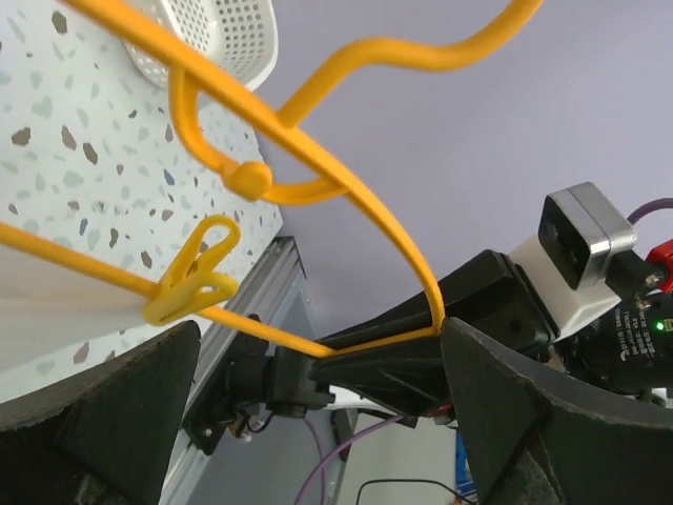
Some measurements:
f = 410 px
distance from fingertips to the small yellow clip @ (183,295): 5.6 centimeters.
